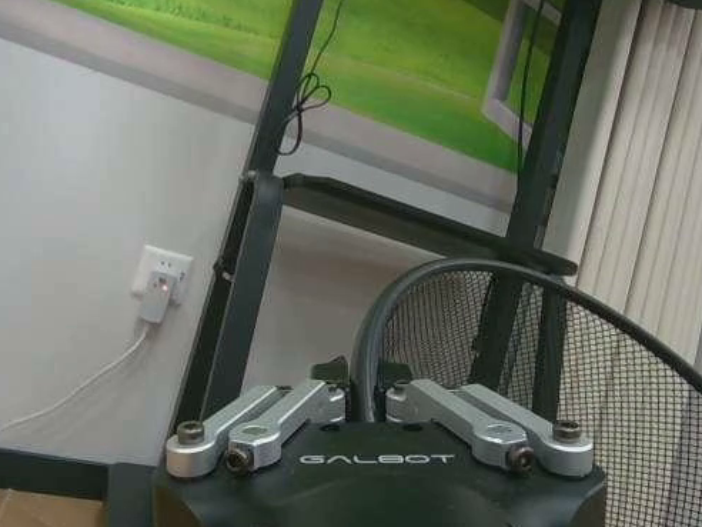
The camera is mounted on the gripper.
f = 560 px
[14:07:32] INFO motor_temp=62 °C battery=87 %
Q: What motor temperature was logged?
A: 62 °C
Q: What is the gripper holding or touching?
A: The rim of a black mesh object
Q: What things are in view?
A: There is a gripper, a black mesh container, a dark metal stand, a wall outlet with a white charger and cable, vertical blinds and a screen showing green grass.
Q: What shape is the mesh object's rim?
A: The rim is curved, like part of a circle.
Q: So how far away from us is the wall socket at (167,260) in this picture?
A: 94.1 centimetres.
